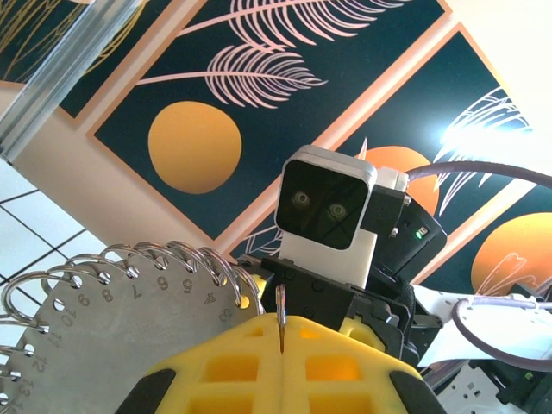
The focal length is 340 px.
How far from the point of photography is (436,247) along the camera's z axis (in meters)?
0.255

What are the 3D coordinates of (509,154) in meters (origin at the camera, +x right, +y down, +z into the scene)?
(0.473, -0.109, 0.680)

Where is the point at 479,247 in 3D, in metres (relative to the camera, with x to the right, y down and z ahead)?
(0.448, 0.083, 0.738)

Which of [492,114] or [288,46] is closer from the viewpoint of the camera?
[288,46]

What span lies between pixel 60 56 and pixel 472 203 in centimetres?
82.6

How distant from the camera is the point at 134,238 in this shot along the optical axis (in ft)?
2.300

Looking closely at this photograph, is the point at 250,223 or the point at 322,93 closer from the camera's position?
the point at 322,93

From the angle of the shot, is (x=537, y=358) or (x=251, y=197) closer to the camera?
(x=537, y=358)

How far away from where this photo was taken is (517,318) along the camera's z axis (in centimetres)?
33.9

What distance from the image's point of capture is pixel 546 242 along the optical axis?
740mm

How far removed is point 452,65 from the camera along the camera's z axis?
2.062 ft

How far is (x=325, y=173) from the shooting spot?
0.161 metres

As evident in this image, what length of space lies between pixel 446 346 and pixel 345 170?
0.234 meters

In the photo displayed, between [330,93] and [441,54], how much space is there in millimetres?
213

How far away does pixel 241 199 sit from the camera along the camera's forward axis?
69.0 cm

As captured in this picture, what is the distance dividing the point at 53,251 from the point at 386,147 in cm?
60.4

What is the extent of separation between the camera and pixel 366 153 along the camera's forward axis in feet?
2.203
